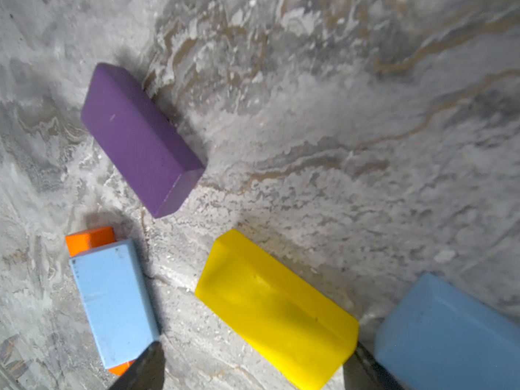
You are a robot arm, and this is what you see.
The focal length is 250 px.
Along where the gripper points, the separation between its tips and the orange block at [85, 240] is 5.5 centimeters.
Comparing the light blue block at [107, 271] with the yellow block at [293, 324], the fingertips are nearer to the yellow block.
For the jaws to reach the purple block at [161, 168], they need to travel 3.9 centimeters left, 6.0 centimeters up and 3.3 centimeters forward.
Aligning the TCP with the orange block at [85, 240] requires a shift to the left.
